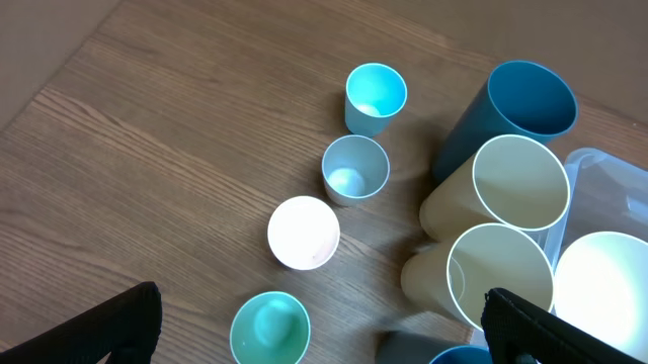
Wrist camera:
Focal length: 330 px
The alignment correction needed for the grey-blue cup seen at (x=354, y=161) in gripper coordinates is 0.038 m right and 0.092 m down.
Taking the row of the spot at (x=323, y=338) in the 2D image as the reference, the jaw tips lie above it.
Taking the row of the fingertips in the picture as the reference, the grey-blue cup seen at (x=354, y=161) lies above it.
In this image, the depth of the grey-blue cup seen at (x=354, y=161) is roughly 0.432 m.
